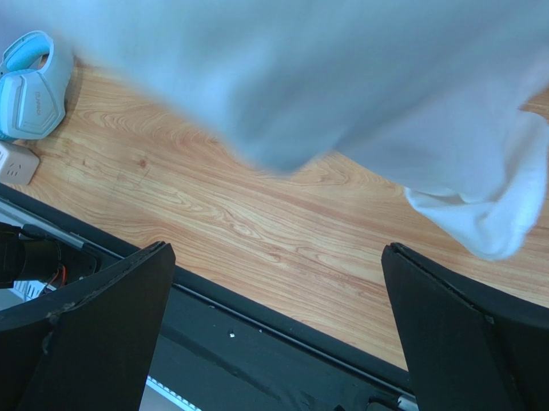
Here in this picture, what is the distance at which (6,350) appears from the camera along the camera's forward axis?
0.200ft

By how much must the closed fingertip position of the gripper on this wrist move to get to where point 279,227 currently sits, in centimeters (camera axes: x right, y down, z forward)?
(0.6, 0.9, 28.4)

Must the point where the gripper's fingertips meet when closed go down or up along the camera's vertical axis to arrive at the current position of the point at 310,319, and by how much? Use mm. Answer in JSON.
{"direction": "down", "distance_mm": 108}

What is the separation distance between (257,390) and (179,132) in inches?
13.80

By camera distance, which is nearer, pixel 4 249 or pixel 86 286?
pixel 86 286

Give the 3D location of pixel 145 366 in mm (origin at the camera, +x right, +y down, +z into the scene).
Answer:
(-43, 54, 123)

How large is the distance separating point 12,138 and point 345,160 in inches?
22.13

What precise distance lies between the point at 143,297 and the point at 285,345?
1.046 ft

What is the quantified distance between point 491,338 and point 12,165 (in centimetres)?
73.3

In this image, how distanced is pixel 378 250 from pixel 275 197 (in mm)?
135

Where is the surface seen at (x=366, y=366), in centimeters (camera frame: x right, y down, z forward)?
(9.3, 16.3, 37.1)

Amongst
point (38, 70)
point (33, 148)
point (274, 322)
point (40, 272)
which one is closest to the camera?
point (274, 322)

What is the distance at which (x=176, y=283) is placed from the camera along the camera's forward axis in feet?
1.596

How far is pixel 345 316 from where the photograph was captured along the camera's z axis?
1.267 ft

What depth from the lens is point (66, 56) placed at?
0.625 m

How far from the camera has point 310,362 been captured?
0.393m

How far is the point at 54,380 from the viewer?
2.90 inches

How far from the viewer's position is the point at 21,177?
64.0 centimetres

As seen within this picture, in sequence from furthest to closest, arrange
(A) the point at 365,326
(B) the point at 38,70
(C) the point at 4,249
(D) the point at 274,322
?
1. (B) the point at 38,70
2. (C) the point at 4,249
3. (D) the point at 274,322
4. (A) the point at 365,326

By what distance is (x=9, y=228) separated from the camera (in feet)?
1.642

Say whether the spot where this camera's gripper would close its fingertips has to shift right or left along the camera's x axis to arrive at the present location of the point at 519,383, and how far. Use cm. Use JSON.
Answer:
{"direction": "right", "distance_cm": 4.3}

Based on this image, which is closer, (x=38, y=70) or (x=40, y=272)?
(x=40, y=272)

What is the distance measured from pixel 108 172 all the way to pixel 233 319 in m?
0.311

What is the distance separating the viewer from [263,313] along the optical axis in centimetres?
42.7

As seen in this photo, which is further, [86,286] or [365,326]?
[365,326]

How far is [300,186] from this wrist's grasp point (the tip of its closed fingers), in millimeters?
285

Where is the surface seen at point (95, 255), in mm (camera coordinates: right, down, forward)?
(-270, 76, 557)
